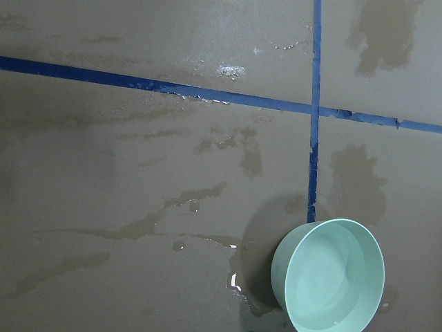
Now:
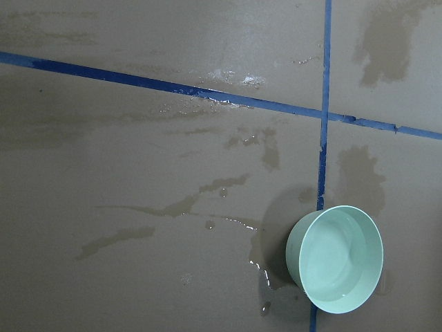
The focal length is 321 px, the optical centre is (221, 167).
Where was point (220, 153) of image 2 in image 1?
[190, 159]
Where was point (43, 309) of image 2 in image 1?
out of view
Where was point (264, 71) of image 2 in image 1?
[241, 59]
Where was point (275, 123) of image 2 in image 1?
[257, 121]
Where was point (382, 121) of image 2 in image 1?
[383, 115]
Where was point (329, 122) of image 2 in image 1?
[321, 118]
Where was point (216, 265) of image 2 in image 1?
[187, 293]
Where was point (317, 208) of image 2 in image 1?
[307, 220]
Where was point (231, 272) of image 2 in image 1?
[205, 300]
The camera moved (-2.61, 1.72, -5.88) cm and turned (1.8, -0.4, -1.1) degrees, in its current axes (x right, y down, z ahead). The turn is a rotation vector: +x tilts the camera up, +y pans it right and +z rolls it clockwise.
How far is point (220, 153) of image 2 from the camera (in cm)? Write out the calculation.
Match in image 1: (190, 159)
Lens distortion: small
With the camera's turn undone = (190, 159) rotated by (-1.8, 0.4, 1.1) degrees = (192, 169)
Parallax in x = 192 - 220 = -28 px
Pixels from centre = 192 - 221 = -29 px
Depth = (focal length * move right - pixels from centre * move ahead) / parallax = (321 * (-2.61) - (-29) * (-5.88)) / (-28) = (-837.81 - 170.52) / (-28) = -1008.33 / (-28) = 36.0 cm
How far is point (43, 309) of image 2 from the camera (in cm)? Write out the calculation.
Match in image 1: out of view, so can't triangulate
Depth by eye ~ 28.6 cm
